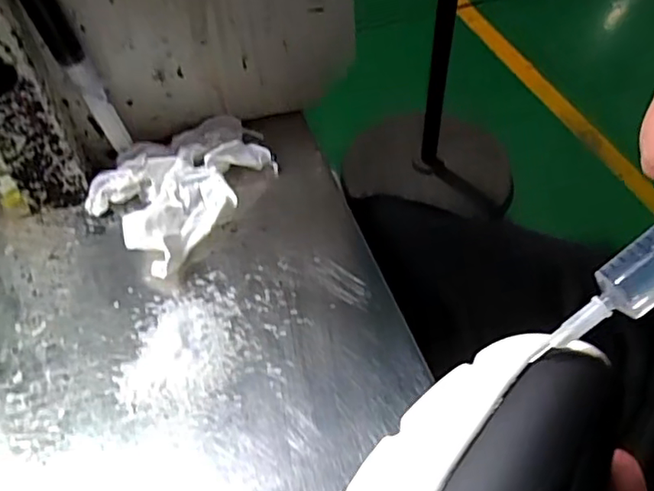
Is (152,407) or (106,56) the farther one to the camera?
(106,56)

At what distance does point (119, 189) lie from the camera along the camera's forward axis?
0.39 metres

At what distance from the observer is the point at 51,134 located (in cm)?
35.9

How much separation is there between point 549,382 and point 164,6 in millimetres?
316

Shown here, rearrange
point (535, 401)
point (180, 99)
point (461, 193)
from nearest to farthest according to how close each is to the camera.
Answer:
1. point (535, 401)
2. point (180, 99)
3. point (461, 193)

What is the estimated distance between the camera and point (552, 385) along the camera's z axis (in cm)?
15.8

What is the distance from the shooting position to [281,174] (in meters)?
0.41

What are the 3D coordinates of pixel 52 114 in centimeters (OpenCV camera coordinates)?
(-15.4, -7.3, 35.2)

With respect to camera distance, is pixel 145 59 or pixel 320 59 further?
pixel 320 59

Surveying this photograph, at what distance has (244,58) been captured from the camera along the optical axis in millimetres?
406

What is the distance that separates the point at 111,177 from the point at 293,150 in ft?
0.40

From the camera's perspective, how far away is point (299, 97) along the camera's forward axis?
44.3cm

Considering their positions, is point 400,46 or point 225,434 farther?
point 400,46

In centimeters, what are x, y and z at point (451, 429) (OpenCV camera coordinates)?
(3.4, 5.0, 15.4)

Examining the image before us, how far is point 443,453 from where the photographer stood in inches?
5.95

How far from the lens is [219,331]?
12.99 inches

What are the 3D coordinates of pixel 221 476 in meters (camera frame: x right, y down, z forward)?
(-0.050, 0.111, 0.279)

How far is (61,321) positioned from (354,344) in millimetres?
164

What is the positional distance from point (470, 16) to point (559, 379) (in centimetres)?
165.8

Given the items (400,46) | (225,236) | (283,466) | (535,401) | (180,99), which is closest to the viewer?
(535,401)

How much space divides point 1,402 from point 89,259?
0.09 m

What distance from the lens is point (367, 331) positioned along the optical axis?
12.82 inches

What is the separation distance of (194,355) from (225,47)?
20.3 cm
